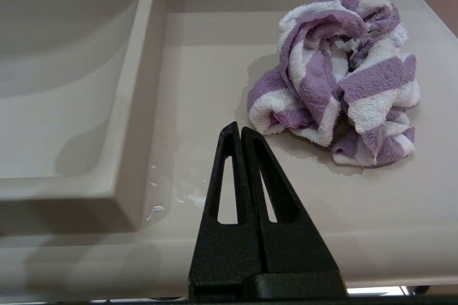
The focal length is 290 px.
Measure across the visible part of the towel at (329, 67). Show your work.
Real size ~ 13.5 cm
Opposite edges: (277, 48), (419, 101)
Size in the image = sqrt((419 - 277)**2 + (101 - 48)**2) = 152 px
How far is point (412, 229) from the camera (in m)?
0.210
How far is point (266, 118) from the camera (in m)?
0.256
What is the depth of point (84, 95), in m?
0.346
